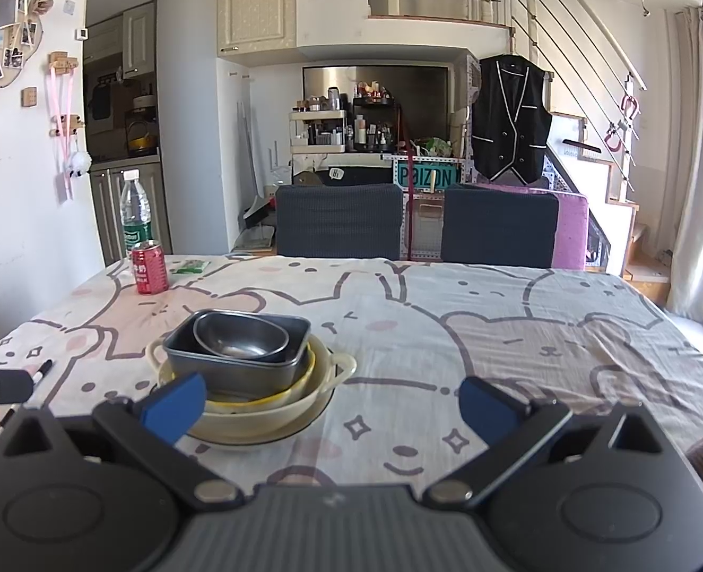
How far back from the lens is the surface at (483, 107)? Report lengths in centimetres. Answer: 194
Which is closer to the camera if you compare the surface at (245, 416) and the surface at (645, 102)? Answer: surface at (245, 416)
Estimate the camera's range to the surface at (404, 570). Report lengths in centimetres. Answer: 4
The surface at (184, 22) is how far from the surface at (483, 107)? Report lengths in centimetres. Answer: 188
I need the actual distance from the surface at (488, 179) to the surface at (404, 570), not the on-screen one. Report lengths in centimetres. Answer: 228
